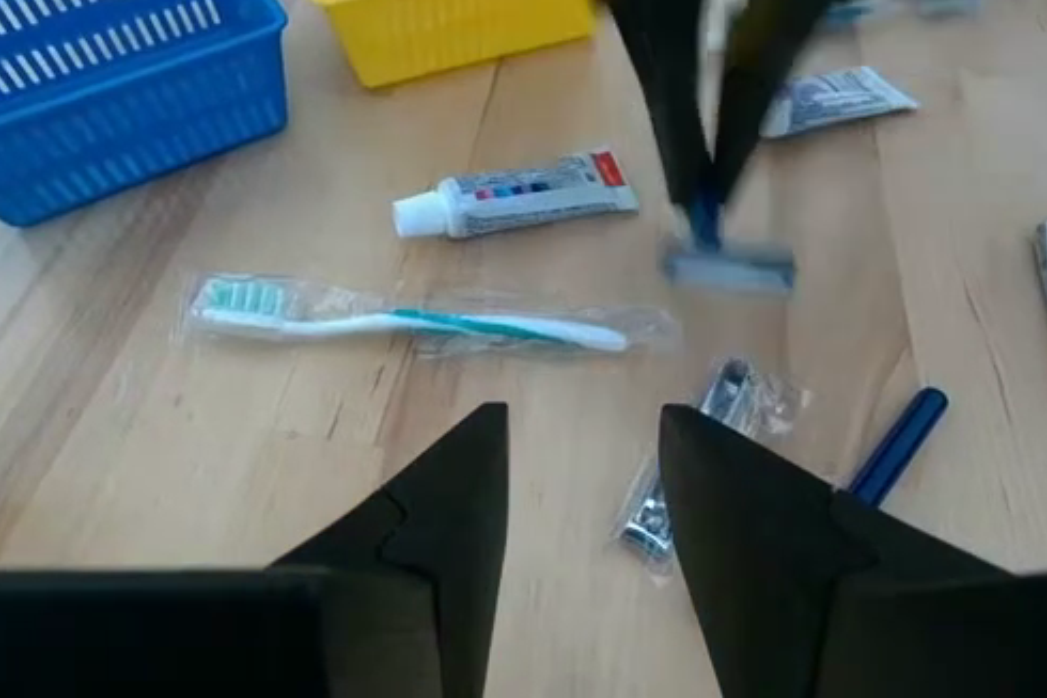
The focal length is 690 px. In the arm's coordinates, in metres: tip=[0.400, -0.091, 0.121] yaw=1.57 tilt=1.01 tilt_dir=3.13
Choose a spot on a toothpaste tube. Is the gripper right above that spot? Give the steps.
Toothpaste tube: pixel (488, 203)
Going straight down, the gripper lands at: (553, 633)
Gap right in the image ≈ -0.024 m
Gap up in the image ≈ 0.153 m
Image right, in the arm's axes = (cos(yaw), sin(yaw)) = (cos(1.57), sin(1.57)) = (0.001, 1.000)
Image up, in the arm's axes = (-sin(yaw), cos(yaw)) = (-1.000, 0.001)
Move = gap right × image right + gap up × image up = -0.024 × (0.001, 1.000) + 0.153 × (-1.000, 0.001) = (-0.153, -0.024) m
New position = tip + move = (0.400, -0.091) + (-0.153, -0.024) = (0.247, -0.115) m
Length of the move = √((-0.153)² + (-0.024)²) = 0.155 m
Lined up (within 0.02 m)? 0.155 ≥ 0.02, so no
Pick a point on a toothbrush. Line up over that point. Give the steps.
Toothbrush: pixel (242, 304)
Going straight down, the gripper lands at: (553, 633)
Gap right in the image ≈ -0.114 m
Gap up in the image ≈ 0.109 m
Image right, in the arm's axes = (cos(yaw), sin(yaw)) = (cos(1.57), sin(1.57)) = (0.001, 1.000)
Image up, in the arm's axes = (-sin(yaw), cos(yaw)) = (-1.000, 0.001)
Move = gap right × image right + gap up × image up = -0.114 × (0.001, 1.000) + 0.109 × (-1.000, 0.001) = (-0.109, -0.114) m
New position = tip + move = (0.400, -0.091) + (-0.109, -0.114) = (0.291, -0.205) m
Length of the move = √((-0.109)² + (-0.114)²) = 0.158 m
Lined up to begin with (within 0.02 m)? 0.158 ≥ 0.02, so no
